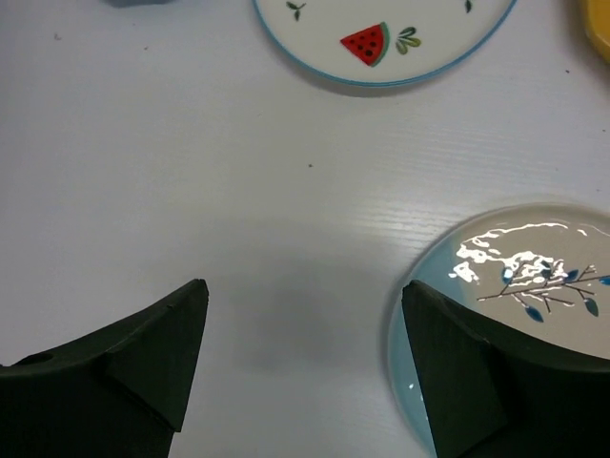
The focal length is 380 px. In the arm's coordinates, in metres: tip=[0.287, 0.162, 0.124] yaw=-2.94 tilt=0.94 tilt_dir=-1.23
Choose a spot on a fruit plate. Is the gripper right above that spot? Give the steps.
Fruit plate: pixel (379, 42)
Spot straight below the gripper: (341, 275)
Error right in the image ~ 0.033 m
Error up in the image ~ 0.176 m
Image right, in the arm's axes = (cos(yaw), sin(yaw)) = (cos(-2.94), sin(-2.94)) = (-0.980, -0.200)
Image up, in the arm's axes = (-sin(yaw), cos(yaw)) = (0.200, -0.980)
Move = error right * image right + error up * image up = 0.033 * (-0.980, -0.200) + 0.176 * (0.200, -0.980) = (0.003, -0.179) m
Target = tip + move = (0.287, 0.162) + (0.003, -0.179) = (0.290, -0.017) m
Length of the move = sqrt(0.003**2 + (-0.179)**2) = 0.179 m
Lined up (within 0.02 m)? 0.179 >= 0.02, so no
